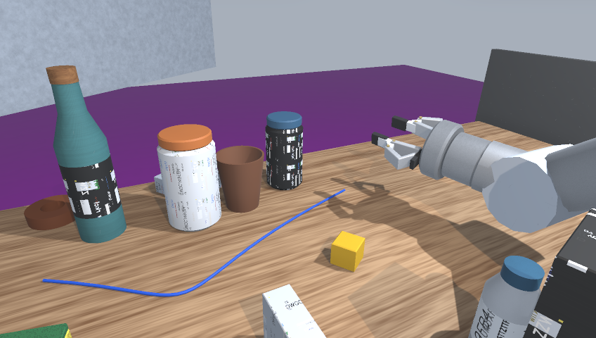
Question: Looking at this photo, what's the depth of the block located at <347, 251>?
(A) 89.4 cm (B) 43.6 cm
Answer: (B) 43.6 cm

Question: Is it the case that the cup located at <240, 177> lies farther from the camera than the spot at pixel <508, 157>?
(A) Yes (B) No
Answer: (A) Yes

Question: What's the camera depth reading for the jar located at <190, 177>?
(A) 162.0 cm (B) 107.7 cm (C) 47.5 cm (D) 71.5 cm
Answer: (C) 47.5 cm

Question: What's the camera depth reading for the spot at pixel <556, 155>?
(A) 68.3 cm (B) 38.3 cm (C) 21.5 cm
Answer: (B) 38.3 cm

Question: Along the viewing direction, how far away is the spot at pixel <199, 170>?
(A) 14.1 cm (B) 25.9 cm (C) 7.6 cm (D) 47.7 cm
Answer: (D) 47.7 cm

Question: Work out how far the jar located at <190, 177> is from the block located at <347, 251>.
(A) 12.5 cm (B) 6.9 cm (C) 22.7 cm (D) 3.8 cm
Answer: (C) 22.7 cm

